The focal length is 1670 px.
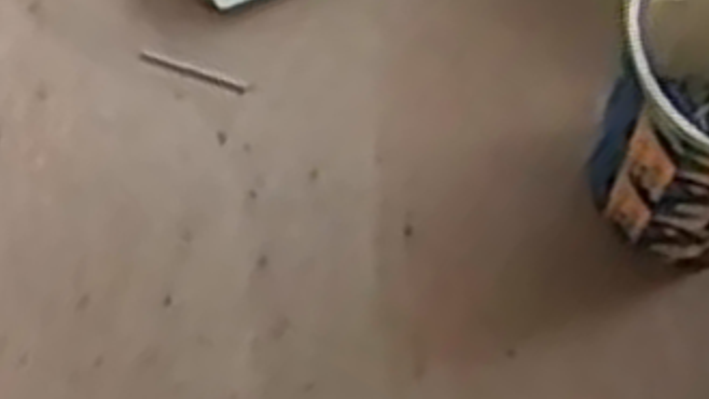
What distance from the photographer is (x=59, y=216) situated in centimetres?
52.4

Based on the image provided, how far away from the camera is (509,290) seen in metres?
0.533

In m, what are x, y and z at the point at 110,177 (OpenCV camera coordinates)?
(-0.078, -0.007, 0.532)

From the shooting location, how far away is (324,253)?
20.94 inches

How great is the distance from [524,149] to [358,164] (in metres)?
0.056

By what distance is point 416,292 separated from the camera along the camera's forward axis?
0.531 metres

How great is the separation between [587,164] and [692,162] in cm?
7.6

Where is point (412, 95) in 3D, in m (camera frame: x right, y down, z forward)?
(0.019, -0.035, 0.561)

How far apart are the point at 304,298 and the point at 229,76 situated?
8.1cm

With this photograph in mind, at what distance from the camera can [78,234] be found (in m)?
0.522

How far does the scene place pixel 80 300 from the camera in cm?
50.9

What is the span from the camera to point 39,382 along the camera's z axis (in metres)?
0.496

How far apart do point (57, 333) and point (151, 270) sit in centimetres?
3.6

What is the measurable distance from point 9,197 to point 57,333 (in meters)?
0.051

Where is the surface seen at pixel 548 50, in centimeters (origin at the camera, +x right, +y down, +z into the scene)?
(6.6, -5.1, 57.6)

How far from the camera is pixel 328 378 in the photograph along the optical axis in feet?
1.681

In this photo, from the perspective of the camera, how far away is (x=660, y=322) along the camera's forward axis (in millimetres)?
533

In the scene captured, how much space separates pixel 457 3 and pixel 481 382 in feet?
0.461
